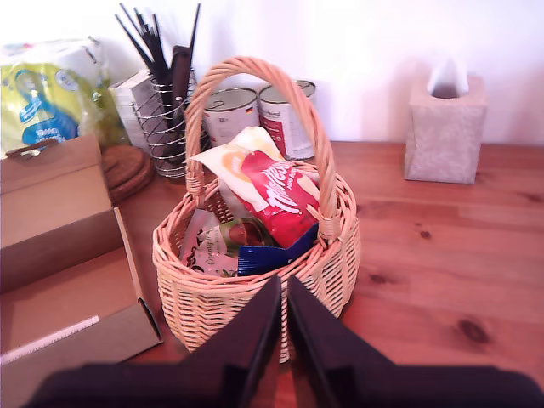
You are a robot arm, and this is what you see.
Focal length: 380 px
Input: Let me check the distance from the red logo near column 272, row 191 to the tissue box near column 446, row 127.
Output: The distance is about 30.9 cm.
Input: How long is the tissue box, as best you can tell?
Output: around 17.4 cm
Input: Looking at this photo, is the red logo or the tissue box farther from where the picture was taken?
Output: the tissue box
